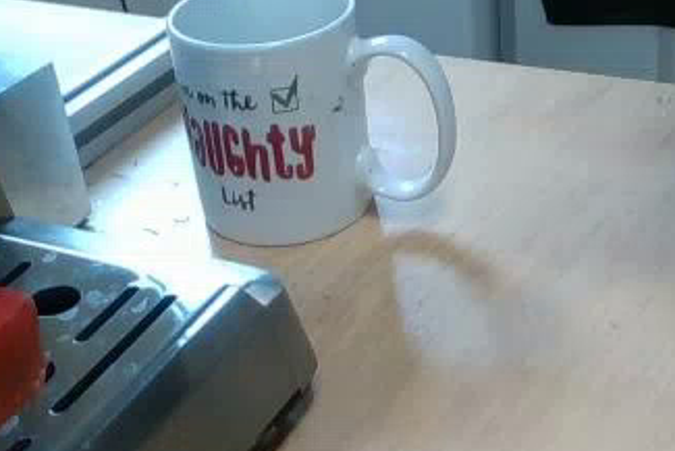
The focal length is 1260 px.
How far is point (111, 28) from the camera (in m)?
0.794
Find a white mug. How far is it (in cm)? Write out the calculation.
Position in the image: (268, 50)
Opposite edges: (188, 128), (444, 73)
Size in the image = √((444 − 188)² + (128 − 73)²) = 262 px
Real size ≈ 11.2 cm
Distance from the camera = focal length × real size ÷ size in the image = 1260 × 11.2 ÷ 262 = 53.9 cm
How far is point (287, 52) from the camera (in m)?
0.506
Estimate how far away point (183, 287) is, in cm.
43.2
